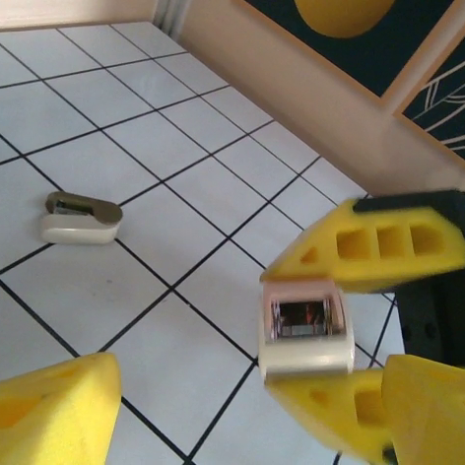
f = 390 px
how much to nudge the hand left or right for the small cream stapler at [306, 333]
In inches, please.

right: 0.6 inches

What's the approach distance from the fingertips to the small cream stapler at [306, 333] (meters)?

0.019 meters

